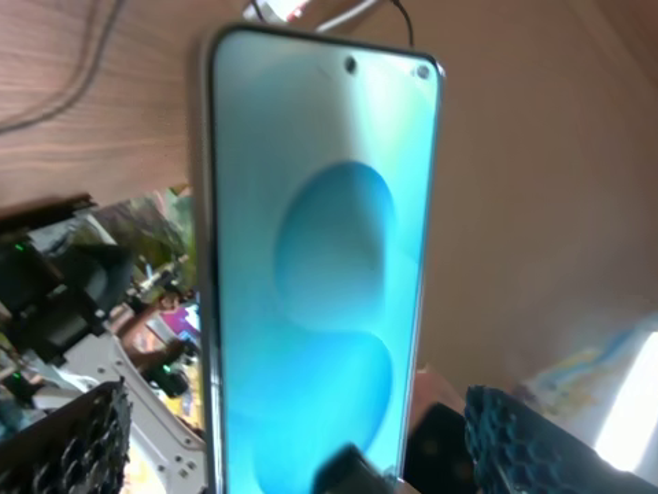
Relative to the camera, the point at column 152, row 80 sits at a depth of four hundred forty millimetres.
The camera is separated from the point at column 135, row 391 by four hundred fifty-nine millimetres.
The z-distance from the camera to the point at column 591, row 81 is seven hundred ninety-nine millimetres.
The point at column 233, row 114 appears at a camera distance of eighty-one millimetres.
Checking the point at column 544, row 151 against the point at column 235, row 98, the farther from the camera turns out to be the point at column 544, row 151.
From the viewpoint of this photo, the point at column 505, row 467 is eighty-three millimetres away.
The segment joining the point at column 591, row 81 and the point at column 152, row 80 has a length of seven hundred forty-three millimetres.
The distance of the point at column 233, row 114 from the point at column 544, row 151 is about eight hundred seventy-eight millimetres.
